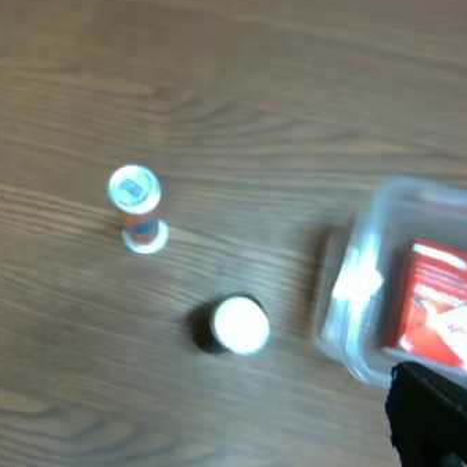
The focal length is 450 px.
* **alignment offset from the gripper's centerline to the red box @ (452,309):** Right: 8.3 inches; down: 5.4 inches
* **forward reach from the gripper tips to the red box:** 7.9 inches
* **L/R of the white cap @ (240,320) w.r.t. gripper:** Right
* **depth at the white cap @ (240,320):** 10.1 inches
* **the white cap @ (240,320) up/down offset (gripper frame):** Down: 3.7 inches
